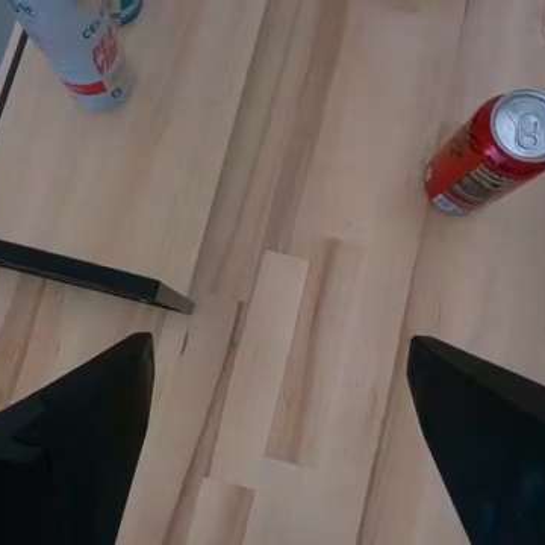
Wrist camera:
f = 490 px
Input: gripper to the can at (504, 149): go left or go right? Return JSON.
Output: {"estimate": "right"}
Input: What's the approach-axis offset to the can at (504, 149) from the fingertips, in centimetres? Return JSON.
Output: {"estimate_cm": 24.9}
